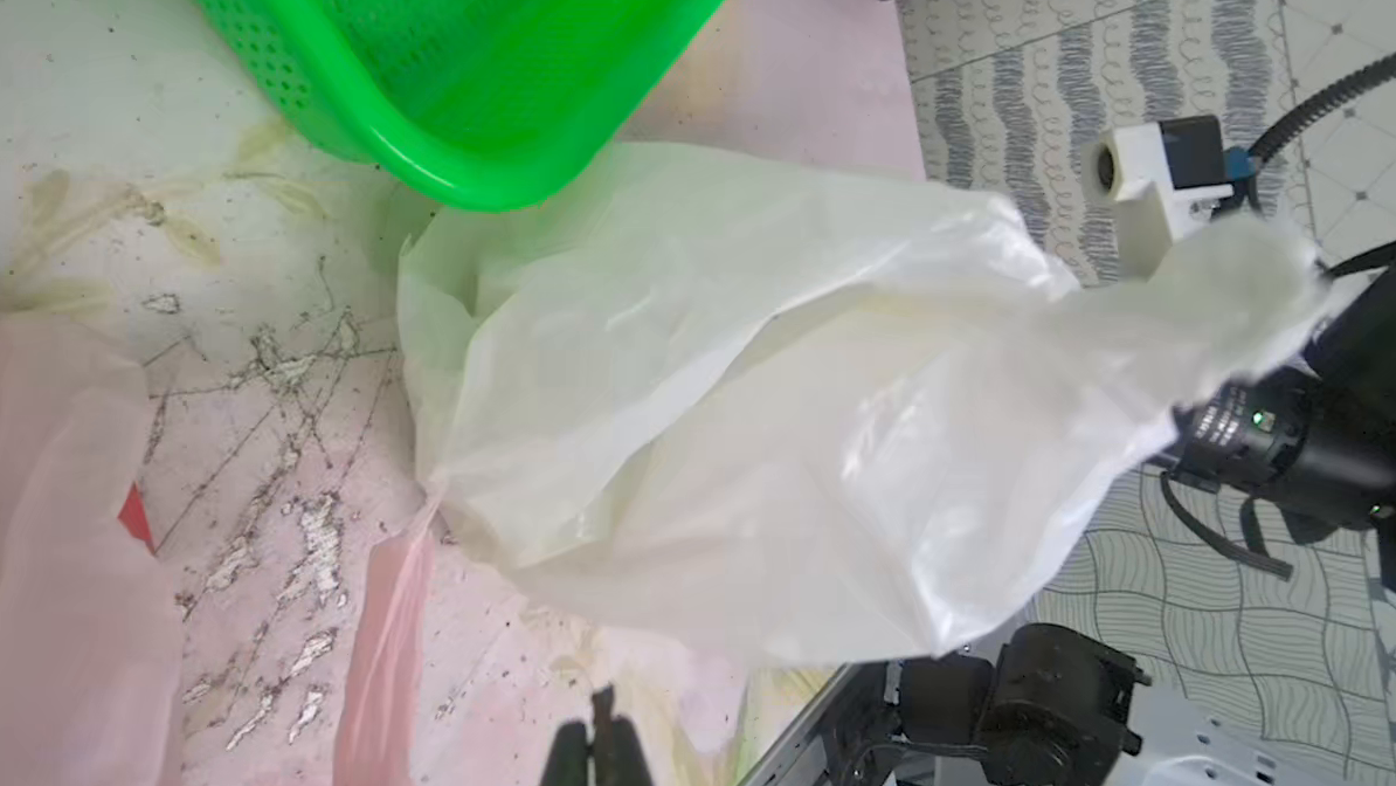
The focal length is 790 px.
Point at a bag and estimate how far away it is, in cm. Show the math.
Pixel: (788, 415)
Edges: (815, 664), (875, 178)
Span in the image = √((875 - 815)² + (664 - 178)²) = 490 px
Actual span ≈ 14.5 cm
Distance = focal length × actual span / span in the image = 790 × 14.5 / 490 = 23.4 cm
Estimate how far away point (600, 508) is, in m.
0.269
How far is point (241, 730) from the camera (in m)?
0.272
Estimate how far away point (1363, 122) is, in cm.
58.3
